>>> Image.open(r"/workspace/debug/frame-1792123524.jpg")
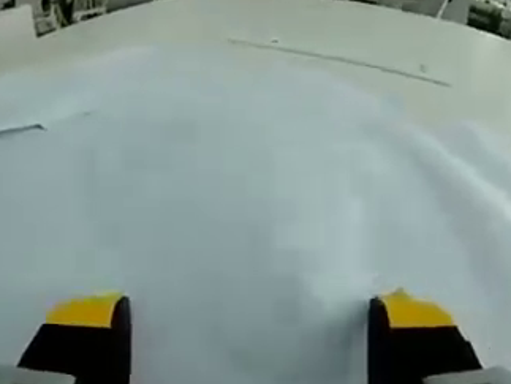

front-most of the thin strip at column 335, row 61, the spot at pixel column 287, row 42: The thin strip at column 335, row 61.
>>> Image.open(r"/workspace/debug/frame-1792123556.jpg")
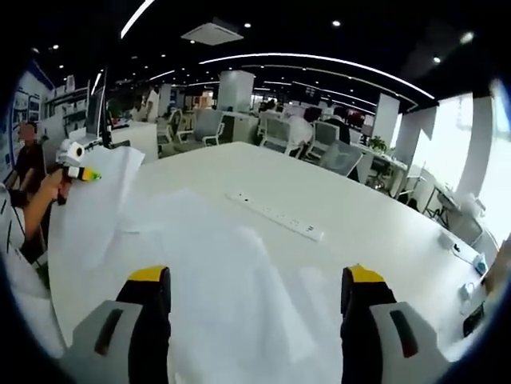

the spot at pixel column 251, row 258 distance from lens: 31.5 cm.
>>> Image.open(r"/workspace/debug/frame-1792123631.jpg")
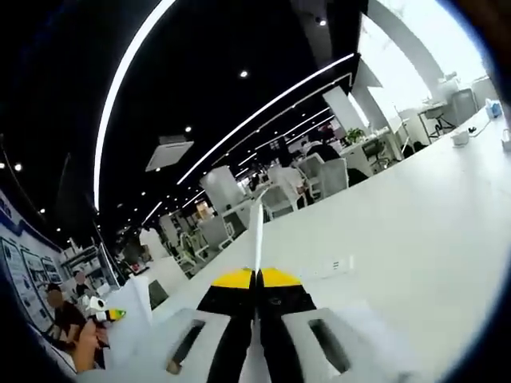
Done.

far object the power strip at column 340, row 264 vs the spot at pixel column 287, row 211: The spot at pixel column 287, row 211.
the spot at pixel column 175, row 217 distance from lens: 480.0 cm.
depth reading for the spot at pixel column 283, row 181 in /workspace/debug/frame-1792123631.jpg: 233.3 cm.
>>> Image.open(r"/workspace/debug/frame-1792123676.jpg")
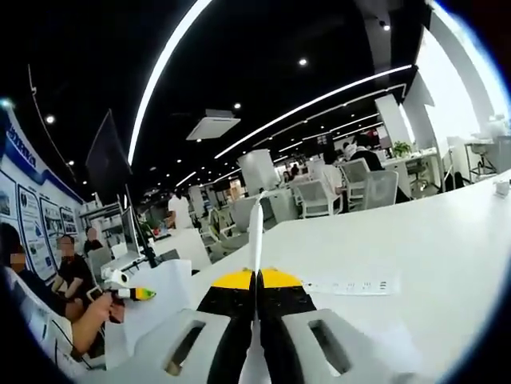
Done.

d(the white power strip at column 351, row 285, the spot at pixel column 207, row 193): 493.1 cm.
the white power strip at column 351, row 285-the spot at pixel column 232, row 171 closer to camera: The white power strip at column 351, row 285.
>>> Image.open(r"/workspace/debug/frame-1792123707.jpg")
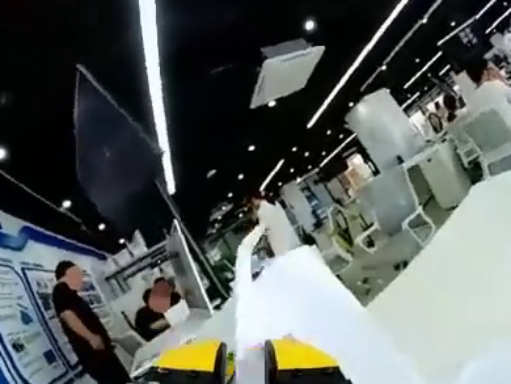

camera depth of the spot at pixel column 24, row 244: 213.9 cm.
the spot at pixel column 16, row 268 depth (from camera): 177.6 cm.
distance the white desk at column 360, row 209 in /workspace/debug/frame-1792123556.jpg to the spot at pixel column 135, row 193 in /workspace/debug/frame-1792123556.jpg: 79.1 cm.
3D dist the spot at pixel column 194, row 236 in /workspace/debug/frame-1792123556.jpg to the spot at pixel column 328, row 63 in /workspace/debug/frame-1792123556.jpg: 554.4 cm.
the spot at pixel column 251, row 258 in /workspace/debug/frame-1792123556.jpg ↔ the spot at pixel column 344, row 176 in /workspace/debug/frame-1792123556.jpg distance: 75.2 cm.
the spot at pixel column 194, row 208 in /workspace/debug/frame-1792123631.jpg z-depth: 511.5 cm.
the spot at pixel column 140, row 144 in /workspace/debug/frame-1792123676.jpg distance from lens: 326.7 cm.
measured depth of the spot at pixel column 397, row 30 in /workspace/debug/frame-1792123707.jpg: 389.4 cm.
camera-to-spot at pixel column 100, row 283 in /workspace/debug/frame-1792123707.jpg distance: 394.3 cm.
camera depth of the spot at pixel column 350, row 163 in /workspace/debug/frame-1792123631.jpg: 251.6 cm.
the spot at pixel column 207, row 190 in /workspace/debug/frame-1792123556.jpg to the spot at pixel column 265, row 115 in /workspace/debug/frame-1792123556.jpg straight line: 319.2 cm.
